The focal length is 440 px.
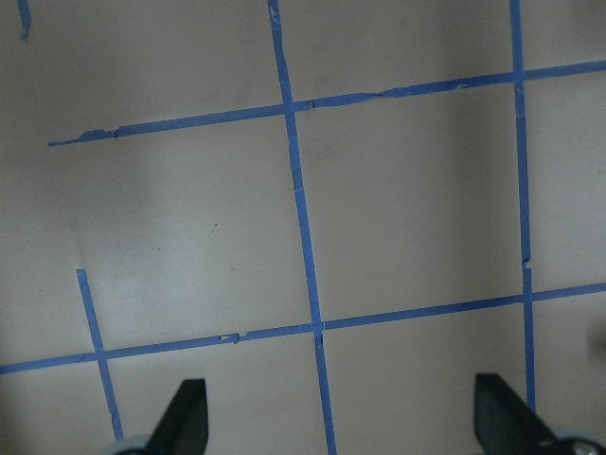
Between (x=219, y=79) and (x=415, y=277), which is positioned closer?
(x=219, y=79)

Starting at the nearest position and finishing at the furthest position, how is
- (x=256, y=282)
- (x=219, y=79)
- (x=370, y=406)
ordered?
(x=219, y=79), (x=256, y=282), (x=370, y=406)

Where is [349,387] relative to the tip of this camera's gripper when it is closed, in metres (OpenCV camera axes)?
(0.041, 0.128, 0.354)

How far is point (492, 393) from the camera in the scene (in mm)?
131

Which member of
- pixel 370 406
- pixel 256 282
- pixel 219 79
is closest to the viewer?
pixel 219 79

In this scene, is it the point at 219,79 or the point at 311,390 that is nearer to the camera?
the point at 219,79

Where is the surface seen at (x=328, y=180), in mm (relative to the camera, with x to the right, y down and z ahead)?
(25, -50, 469)

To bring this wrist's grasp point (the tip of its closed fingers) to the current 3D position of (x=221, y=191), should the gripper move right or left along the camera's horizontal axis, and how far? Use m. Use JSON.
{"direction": "left", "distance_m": 0.101}

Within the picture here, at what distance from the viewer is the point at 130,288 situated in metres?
0.486

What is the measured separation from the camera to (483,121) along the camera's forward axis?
46.1 cm

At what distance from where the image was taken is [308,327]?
49.9 centimetres

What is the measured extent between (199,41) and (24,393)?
44.3 centimetres

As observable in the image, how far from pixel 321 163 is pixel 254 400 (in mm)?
285

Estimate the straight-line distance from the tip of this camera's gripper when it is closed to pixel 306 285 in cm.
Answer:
33.0

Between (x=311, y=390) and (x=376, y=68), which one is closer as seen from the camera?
(x=376, y=68)

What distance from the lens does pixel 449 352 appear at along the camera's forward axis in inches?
20.02

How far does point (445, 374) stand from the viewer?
0.514 m

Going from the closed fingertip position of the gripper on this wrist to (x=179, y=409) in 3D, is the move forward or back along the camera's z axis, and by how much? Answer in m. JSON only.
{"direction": "back", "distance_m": 0.036}

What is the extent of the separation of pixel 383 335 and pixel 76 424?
1.227 ft

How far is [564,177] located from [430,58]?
0.195 meters

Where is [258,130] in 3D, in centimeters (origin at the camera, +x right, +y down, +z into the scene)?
(-4.9, -10.1, 45.8)

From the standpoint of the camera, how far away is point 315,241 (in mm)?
481

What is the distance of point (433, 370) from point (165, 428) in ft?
1.488

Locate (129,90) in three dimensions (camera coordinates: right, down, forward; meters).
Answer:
(-0.179, -0.139, 0.447)

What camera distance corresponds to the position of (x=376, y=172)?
0.468 metres

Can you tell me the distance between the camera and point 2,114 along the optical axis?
0.449 metres

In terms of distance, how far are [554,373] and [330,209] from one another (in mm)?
331
